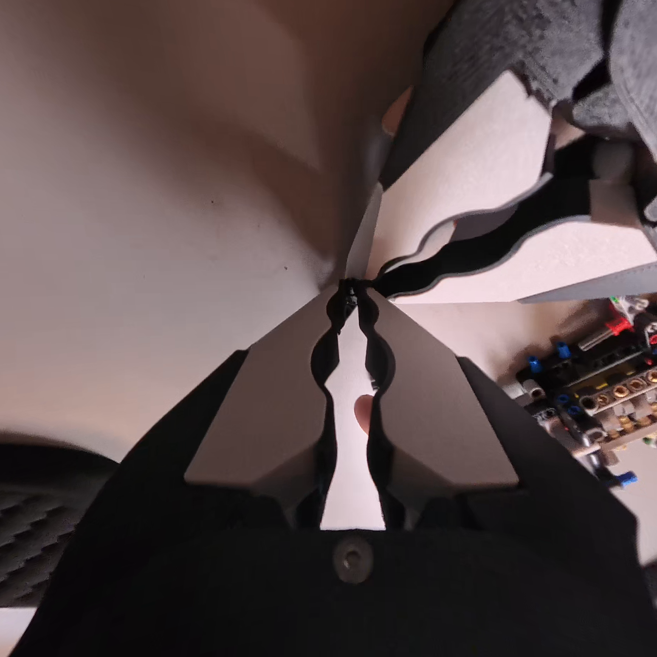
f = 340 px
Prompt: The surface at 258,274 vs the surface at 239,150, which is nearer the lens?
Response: The surface at 239,150

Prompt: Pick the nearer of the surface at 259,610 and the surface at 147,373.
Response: The surface at 259,610

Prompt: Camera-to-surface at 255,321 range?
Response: 17.1 cm

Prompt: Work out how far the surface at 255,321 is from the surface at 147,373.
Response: 6.4 cm

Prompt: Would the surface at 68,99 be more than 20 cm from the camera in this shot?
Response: No

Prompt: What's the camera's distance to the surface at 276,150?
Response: 13.5 cm

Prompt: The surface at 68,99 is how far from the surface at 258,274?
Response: 8.9 cm

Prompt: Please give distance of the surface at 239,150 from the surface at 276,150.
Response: 1.4 cm

